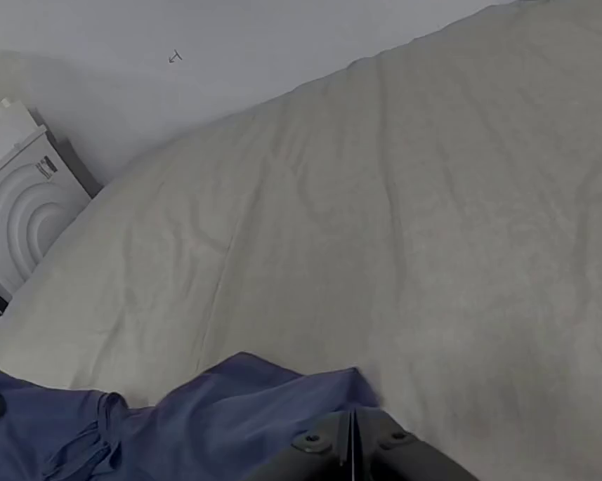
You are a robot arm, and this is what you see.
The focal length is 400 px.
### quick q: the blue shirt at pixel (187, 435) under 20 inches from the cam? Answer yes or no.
yes

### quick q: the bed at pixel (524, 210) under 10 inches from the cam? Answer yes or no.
no

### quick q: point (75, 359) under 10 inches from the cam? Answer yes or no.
no

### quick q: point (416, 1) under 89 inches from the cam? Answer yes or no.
yes

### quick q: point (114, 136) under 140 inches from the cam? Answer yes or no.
yes

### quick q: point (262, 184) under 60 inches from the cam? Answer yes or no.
yes

